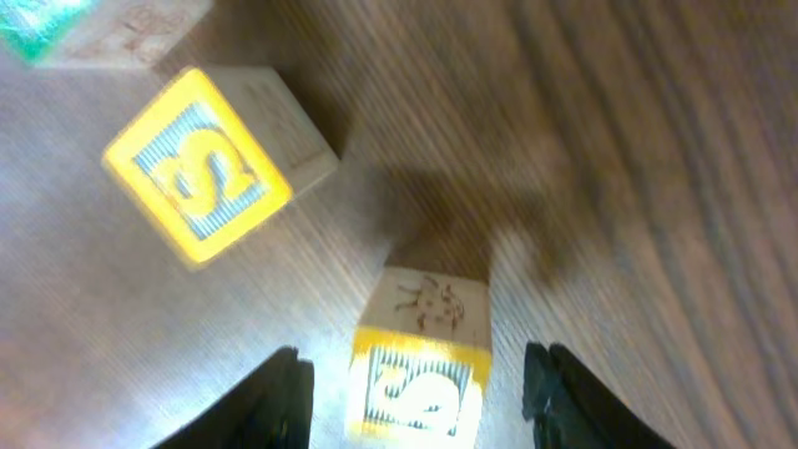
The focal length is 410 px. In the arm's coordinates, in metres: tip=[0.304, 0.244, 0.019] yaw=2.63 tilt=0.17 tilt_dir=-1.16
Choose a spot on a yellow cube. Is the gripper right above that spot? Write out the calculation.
Yellow cube: at (419, 372)
Spot straight below the gripper: (394, 371)
Error right in the image ≈ 0.006 m
Error up in the image ≈ 0.006 m
Image right, in the arm's axes = (cos(yaw), sin(yaw)) = (cos(2.63), sin(2.63)) = (-0.872, 0.490)
Image up, in the arm's axes = (-sin(yaw), cos(yaw)) = (-0.490, -0.872)
Move = error right × image right + error up × image up = 0.006 × (-0.872, 0.490) + 0.006 × (-0.490, -0.872) = (-0.008, -0.002) m
New position = tip + move = (0.304, 0.244) + (-0.008, -0.002) = (0.296, 0.242) m
Distance to move = √((-0.008)² + (-0.002)²) = 0.008 m
Lined up (within 0.02 m)? 0.008 < 0.02, so yes
